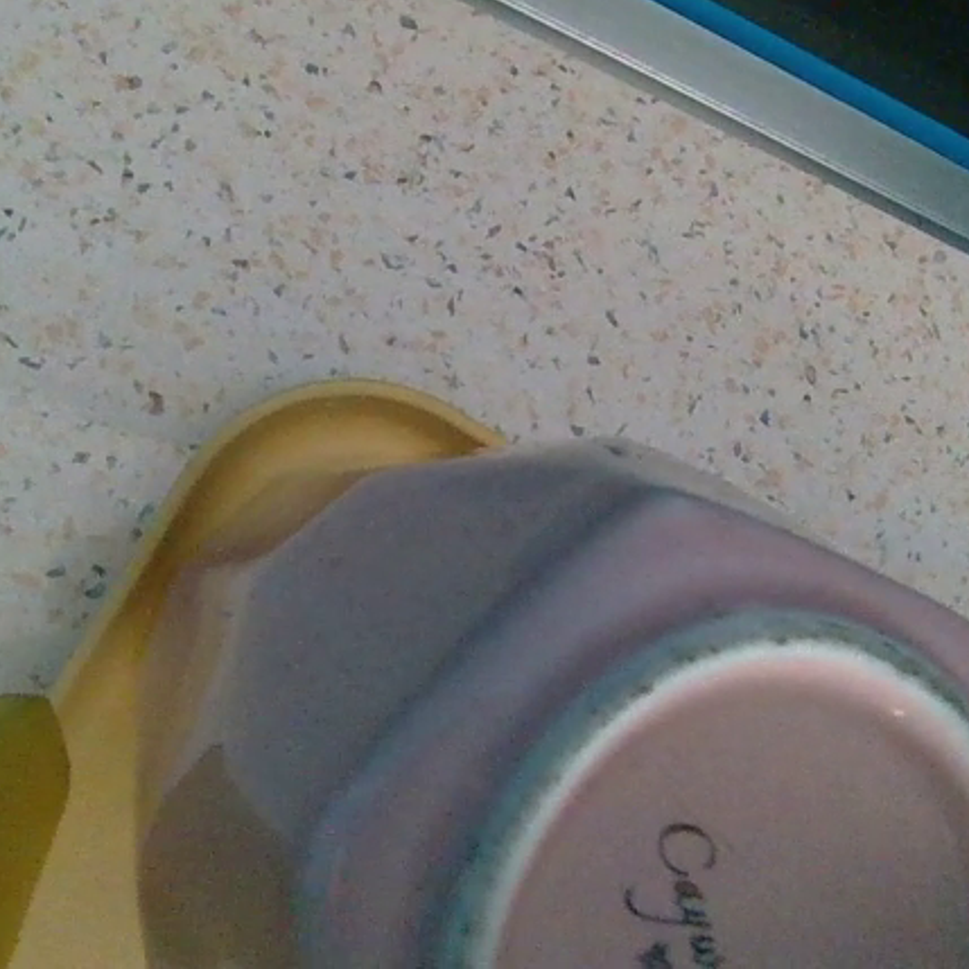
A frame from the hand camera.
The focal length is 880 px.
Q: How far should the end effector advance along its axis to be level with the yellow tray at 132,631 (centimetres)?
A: The yellow tray at 132,631: 4.6 cm.
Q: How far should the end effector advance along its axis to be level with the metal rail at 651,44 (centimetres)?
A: The metal rail at 651,44: 16.3 cm.
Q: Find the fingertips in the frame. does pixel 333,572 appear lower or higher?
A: In the frame, pixel 333,572 appears higher than the fingertips.
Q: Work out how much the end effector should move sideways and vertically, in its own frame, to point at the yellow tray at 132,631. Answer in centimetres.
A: Move 5.8 cm to the left and 2.4 cm down.
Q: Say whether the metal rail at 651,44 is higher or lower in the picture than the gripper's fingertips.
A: In the picture, the metal rail at 651,44 appears higher than the gripper's fingertips.
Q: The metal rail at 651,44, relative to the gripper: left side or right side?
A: Hmm, right.
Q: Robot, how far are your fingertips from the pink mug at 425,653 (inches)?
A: It measures 1.4 in.
